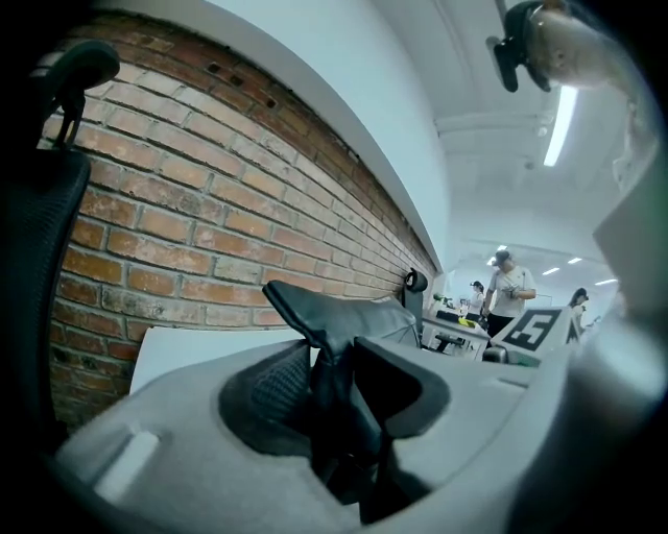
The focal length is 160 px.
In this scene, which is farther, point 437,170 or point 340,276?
point 437,170

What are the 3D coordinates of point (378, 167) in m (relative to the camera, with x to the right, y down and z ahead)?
(0.181, -0.393, 0.562)

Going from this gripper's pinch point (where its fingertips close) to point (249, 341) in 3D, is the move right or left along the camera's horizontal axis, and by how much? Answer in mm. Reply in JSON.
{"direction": "left", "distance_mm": 227}

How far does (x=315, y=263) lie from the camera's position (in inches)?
20.43

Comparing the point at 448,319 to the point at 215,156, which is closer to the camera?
the point at 215,156

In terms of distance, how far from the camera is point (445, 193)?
1.59 m

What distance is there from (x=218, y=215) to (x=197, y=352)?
30.0 cm

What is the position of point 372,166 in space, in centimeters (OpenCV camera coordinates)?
(15.7, -40.1, 56.9)

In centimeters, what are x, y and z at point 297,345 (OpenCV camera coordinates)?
(-2.2, 5.0, 9.0)

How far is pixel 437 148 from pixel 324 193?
163.5 cm

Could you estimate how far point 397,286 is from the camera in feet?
3.61

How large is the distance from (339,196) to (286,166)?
0.23 m

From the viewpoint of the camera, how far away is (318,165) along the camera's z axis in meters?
0.46

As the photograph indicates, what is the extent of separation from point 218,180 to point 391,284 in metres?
1.04

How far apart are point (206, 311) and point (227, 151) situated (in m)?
0.37

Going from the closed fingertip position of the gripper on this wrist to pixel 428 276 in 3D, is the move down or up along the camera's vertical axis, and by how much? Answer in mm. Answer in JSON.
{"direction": "down", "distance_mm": 115}

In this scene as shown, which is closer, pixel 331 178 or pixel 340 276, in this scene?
pixel 331 178

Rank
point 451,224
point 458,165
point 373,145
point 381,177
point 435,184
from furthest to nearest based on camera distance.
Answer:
point 451,224
point 458,165
point 435,184
point 381,177
point 373,145

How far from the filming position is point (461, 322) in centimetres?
134.2

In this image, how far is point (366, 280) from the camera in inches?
30.33

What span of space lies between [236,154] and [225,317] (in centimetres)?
39.2

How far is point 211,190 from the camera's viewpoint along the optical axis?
0.27 metres

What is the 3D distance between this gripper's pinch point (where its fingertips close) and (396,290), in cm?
110.2

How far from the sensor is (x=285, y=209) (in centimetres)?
41.0

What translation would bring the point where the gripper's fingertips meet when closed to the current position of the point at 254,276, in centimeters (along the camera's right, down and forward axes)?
(-21.0, -2.2, 26.6)

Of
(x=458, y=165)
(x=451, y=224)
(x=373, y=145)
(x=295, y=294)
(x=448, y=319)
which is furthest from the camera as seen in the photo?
(x=451, y=224)

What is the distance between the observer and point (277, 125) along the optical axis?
0.34 meters
